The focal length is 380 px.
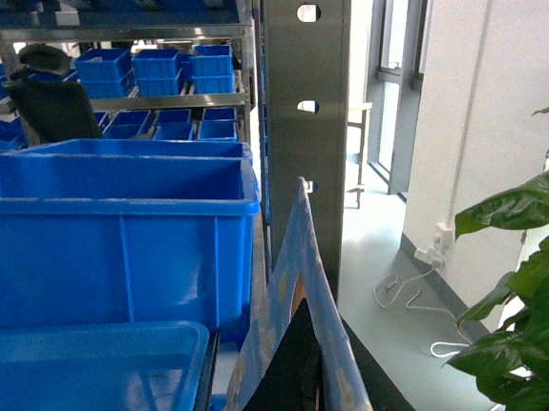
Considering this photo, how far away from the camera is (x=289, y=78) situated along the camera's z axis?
0.209 m

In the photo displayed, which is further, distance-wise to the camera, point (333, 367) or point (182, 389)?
point (182, 389)

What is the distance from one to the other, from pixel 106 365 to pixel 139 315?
2.41 inches

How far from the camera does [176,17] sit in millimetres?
911

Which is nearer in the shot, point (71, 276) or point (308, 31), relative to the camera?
point (308, 31)

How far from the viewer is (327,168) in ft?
0.752

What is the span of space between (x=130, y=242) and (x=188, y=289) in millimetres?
82

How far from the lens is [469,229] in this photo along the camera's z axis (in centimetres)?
86.2

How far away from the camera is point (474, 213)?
853 millimetres

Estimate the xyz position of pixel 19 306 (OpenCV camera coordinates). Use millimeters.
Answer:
(-283, 113, 423)

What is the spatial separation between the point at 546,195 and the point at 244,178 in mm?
672

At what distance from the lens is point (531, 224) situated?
802 mm

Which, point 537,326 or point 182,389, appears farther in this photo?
point 537,326

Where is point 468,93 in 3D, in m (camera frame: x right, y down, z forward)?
(0.697, -0.402, 1.375)

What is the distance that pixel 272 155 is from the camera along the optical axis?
226 millimetres

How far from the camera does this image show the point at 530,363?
75.9cm

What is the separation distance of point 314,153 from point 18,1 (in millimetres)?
989
